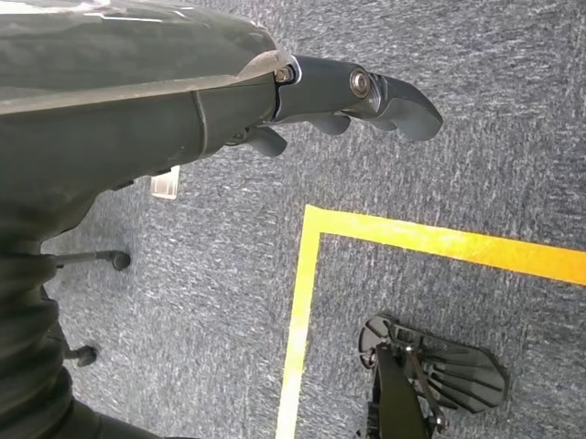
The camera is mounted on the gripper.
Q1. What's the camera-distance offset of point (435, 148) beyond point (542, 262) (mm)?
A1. Around 102 mm deeper.

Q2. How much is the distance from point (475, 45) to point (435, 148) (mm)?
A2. Just about 171 mm.

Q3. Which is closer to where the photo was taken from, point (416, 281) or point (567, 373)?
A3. Point (567, 373) sits closer.

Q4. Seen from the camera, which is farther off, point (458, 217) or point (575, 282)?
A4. That would be point (458, 217).

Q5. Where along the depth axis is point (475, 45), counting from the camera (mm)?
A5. 596 mm or so.

